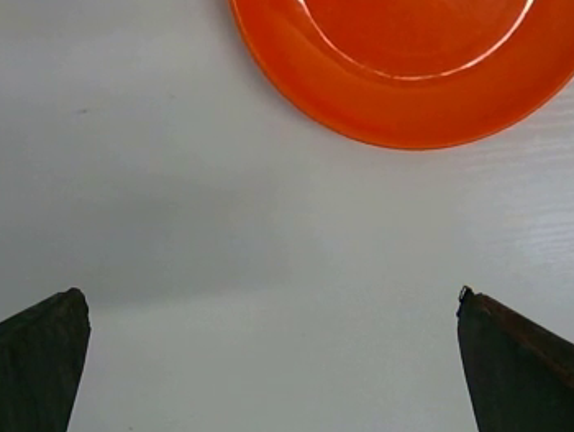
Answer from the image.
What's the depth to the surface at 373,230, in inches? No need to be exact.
Looks like 11 inches.

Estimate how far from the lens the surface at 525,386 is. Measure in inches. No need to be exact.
It's 4 inches away.

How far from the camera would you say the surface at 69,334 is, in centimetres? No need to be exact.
That's 14 centimetres.

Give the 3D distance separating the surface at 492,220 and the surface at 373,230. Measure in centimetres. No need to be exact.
The distance is about 5 centimetres.

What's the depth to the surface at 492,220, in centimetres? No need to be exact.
29 centimetres, roughly.

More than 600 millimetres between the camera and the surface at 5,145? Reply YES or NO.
NO

